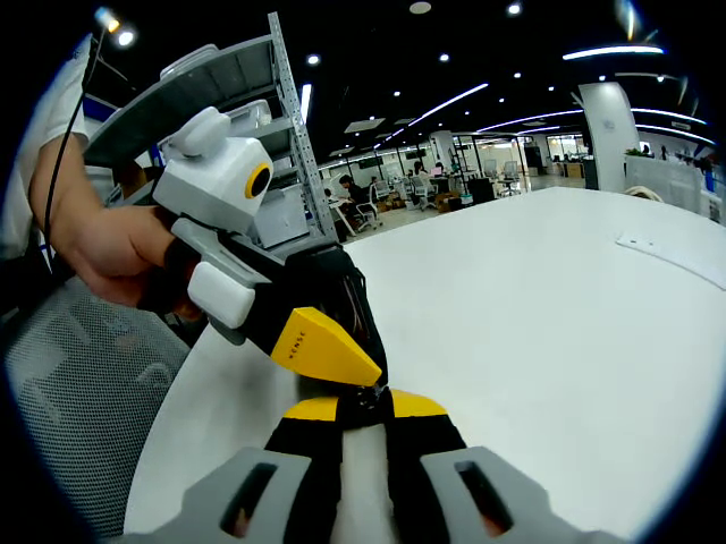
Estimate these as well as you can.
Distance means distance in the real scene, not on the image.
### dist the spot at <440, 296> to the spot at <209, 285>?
Estimated: 19.2 cm.

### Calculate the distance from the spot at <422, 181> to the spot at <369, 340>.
About 497.0 cm apart.

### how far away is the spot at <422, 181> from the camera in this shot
I'd estimate 451.5 cm.

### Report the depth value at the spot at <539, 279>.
It's 18.9 cm away.

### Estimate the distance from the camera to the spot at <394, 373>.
14.7 cm.

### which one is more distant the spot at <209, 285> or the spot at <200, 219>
The spot at <200, 219> is further away.

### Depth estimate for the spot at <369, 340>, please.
It's 13.0 cm away.

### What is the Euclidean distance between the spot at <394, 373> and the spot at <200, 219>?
I'd say 15.7 cm.

